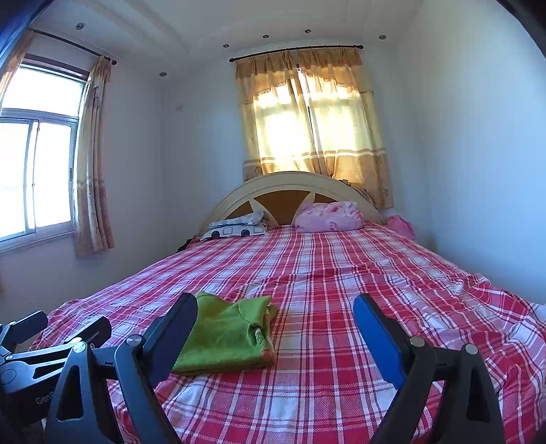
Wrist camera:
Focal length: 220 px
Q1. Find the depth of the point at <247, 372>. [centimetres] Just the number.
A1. 32

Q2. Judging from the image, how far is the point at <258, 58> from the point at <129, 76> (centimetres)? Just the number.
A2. 154

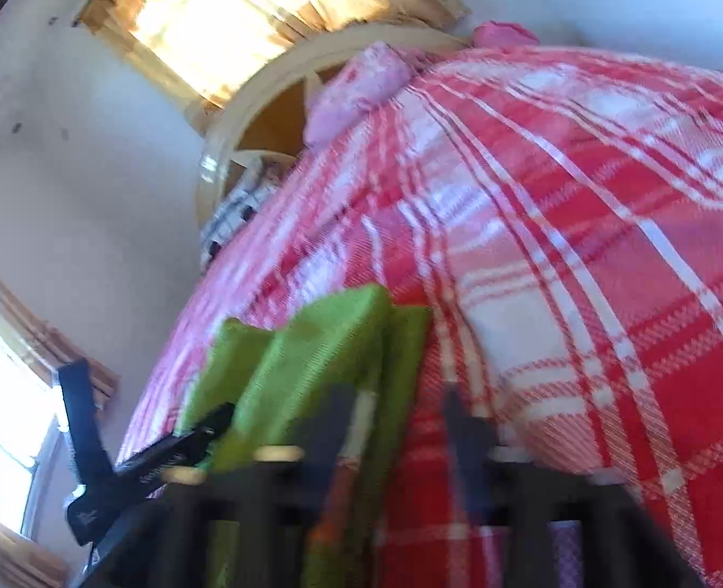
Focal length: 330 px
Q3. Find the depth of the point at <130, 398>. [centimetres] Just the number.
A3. 151

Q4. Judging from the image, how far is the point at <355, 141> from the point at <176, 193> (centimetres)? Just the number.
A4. 160

